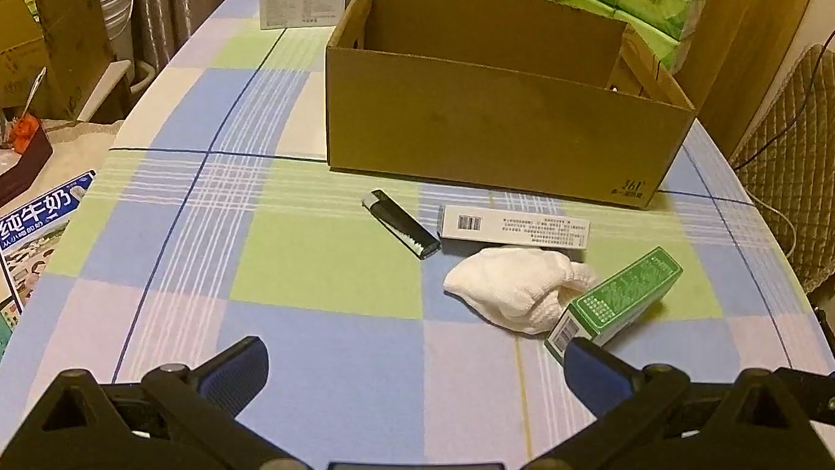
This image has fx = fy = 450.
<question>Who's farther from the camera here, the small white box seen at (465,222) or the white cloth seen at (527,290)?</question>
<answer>the small white box</answer>
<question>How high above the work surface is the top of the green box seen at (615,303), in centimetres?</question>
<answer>5.7 centimetres</answer>
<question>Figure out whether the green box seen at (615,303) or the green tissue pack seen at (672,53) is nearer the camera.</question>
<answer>the green box</answer>
